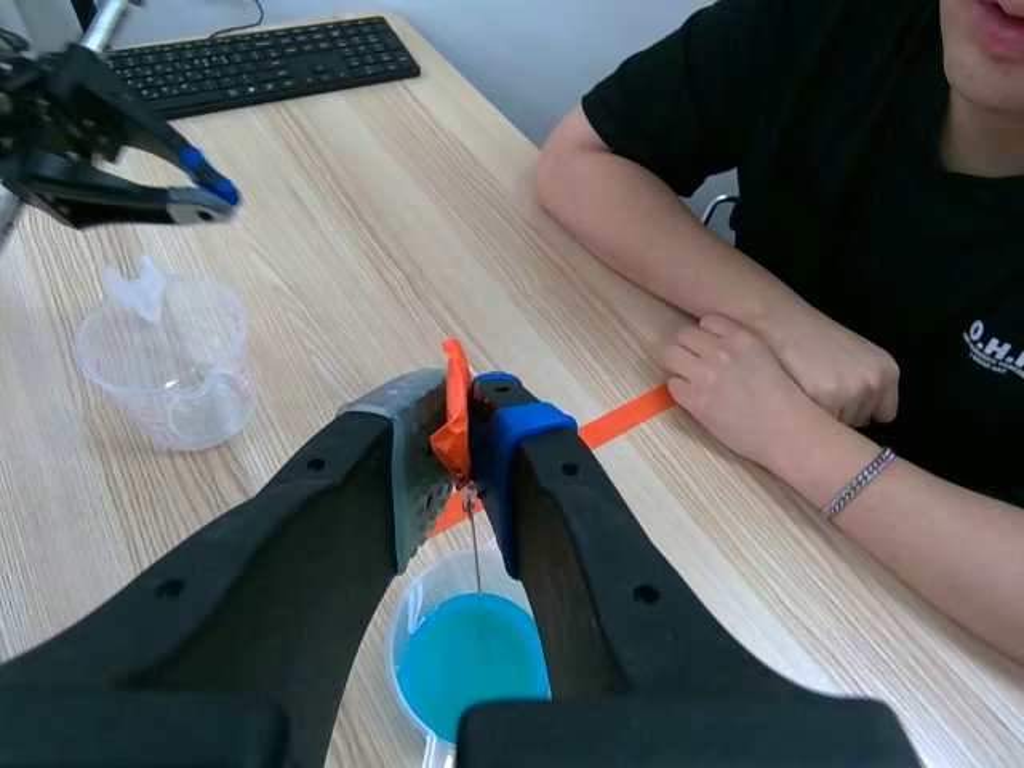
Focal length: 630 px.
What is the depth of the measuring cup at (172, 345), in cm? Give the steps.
True span ≈ 10.1 cm
Opposite edges: (144, 432), (195, 277)
Apparent span = √((195 - 144)² + (432 - 277)²) = 163 px
Distance = focal length × true span / apparent span = 630 × 10.1 / 163 = 39.0 cm
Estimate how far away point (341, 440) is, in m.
0.095
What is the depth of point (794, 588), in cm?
41.6
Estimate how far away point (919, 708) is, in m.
0.380
